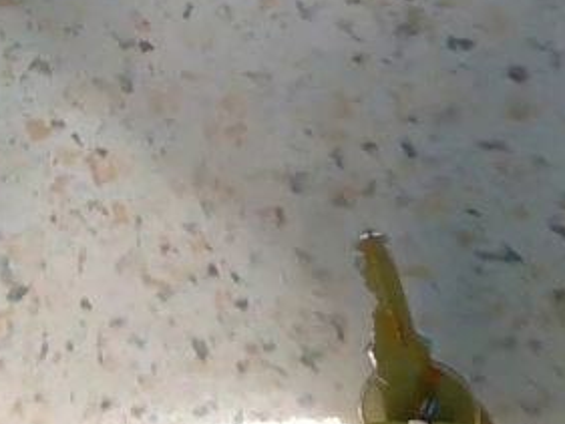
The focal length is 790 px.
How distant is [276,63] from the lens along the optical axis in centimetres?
9.7

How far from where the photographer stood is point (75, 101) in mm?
105

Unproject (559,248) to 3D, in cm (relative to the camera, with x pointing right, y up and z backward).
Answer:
(3.4, -0.5, -9.4)

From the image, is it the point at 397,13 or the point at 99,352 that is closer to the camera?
the point at 397,13

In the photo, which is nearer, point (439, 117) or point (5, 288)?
point (439, 117)

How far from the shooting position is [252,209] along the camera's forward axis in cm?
10.2

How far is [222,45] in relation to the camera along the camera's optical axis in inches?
3.86

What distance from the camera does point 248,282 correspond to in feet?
0.345

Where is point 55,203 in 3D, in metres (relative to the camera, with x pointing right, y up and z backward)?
(-0.029, 0.001, -0.109)

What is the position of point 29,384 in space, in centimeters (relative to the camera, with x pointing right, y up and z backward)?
(-3.5, -2.4, -11.7)

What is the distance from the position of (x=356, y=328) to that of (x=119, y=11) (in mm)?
50

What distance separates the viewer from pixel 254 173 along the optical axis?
10.1cm

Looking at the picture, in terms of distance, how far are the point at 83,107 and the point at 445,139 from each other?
0.046 meters

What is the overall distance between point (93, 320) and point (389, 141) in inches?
1.87

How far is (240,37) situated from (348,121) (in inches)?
0.66

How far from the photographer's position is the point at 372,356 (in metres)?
0.103

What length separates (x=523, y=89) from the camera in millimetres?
90

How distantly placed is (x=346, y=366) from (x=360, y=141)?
0.030 m

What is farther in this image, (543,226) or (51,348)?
(51,348)

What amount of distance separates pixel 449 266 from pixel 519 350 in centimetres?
1.4

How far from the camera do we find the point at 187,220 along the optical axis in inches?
4.13
